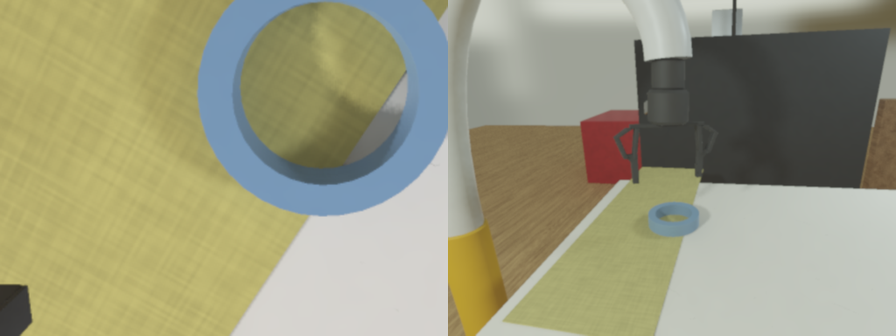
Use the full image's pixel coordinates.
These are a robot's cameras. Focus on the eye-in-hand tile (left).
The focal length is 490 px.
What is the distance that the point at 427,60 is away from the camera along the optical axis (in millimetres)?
182

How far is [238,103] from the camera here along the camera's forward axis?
21.6cm

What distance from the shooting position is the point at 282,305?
0.837ft

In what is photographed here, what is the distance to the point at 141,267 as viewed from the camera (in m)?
0.260

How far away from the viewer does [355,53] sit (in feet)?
0.686

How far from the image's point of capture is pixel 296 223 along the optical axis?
0.238 metres

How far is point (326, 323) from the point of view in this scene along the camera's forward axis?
254mm

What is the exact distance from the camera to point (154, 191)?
0.805 ft
